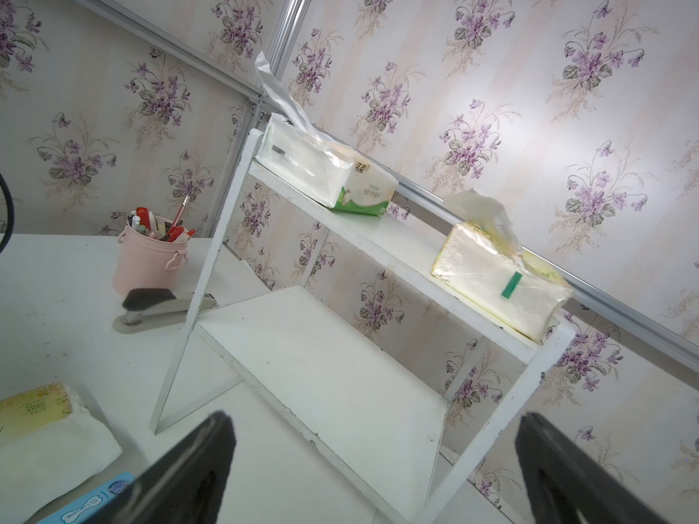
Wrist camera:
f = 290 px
<question>What's the z-distance of pixel (506, 259) from the camera? No need to be exact.</question>
<answer>8 in</answer>
<question>Please compute the straight-line distance between pixel (344, 66) and pixel (543, 450). No need to be exact.</question>
<answer>31 in</answer>
<question>Estimate the distance that separates pixel (212, 122) and pixel (83, 142). No need to be exact.</question>
<answer>10 in</answer>
<question>Who is nearer to the camera, pixel (212, 122) or pixel (265, 390)?</question>
<answer>pixel (265, 390)</answer>
<question>Compared to pixel (543, 450), how much farther from the lens is pixel (344, 66)? No need to be exact.</question>
<answer>24 in</answer>
<question>Pixel (275, 118) — depth? No need to be exact.</question>
<answer>10 in</answer>
<question>Please report the distance between the lens and pixel (83, 142). No need to be exact.</question>
<answer>24 in</answer>
